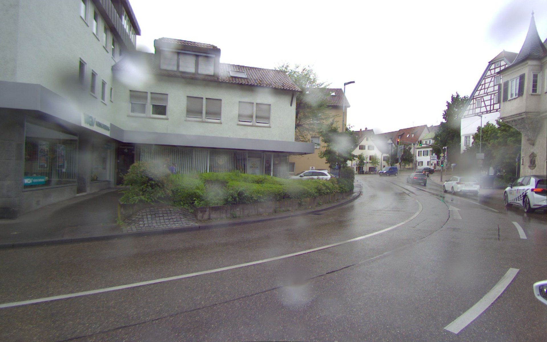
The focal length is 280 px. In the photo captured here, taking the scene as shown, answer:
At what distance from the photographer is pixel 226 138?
17.4m

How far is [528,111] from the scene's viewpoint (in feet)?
64.3

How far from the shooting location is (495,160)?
30232 mm

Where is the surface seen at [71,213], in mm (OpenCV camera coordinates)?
(-6266, 1189, 8605)

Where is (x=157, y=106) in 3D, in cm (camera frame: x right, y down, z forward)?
(-878, -477, 2089)

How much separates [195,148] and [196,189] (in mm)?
13239

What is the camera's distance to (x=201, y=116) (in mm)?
17803

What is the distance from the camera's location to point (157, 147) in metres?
17.2

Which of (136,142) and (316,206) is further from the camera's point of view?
(136,142)

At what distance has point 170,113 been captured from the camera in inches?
681

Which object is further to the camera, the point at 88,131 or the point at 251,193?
the point at 88,131

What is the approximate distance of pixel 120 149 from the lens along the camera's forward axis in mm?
19112

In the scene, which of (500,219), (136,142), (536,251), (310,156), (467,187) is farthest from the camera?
(310,156)

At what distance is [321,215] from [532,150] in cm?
1784

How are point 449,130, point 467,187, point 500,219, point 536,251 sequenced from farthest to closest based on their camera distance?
point 449,130
point 467,187
point 536,251
point 500,219

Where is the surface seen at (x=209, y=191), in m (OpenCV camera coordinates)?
(-2.13, 0.56, 9.03)

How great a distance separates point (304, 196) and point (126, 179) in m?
7.22

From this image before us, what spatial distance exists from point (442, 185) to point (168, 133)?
23695 millimetres

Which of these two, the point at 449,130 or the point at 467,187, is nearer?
the point at 467,187

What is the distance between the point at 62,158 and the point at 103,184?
5082mm

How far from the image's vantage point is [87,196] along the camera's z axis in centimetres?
1170

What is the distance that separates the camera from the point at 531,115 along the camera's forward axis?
19.7 m

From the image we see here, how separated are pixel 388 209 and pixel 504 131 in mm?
27539
